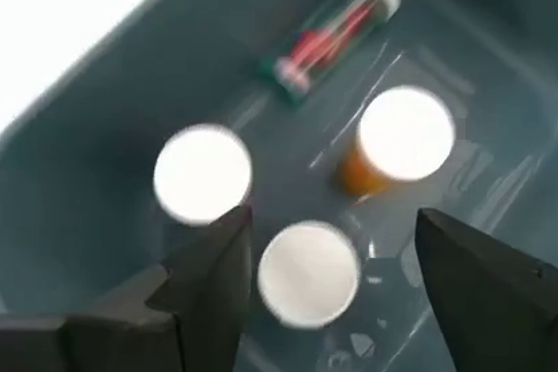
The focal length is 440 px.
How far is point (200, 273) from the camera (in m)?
0.070
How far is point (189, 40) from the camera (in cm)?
13.3
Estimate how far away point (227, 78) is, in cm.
16.8
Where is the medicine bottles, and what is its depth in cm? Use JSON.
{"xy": [310, 273], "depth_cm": 11.2}
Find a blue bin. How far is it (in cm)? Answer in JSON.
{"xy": [52, 145], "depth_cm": 11.1}
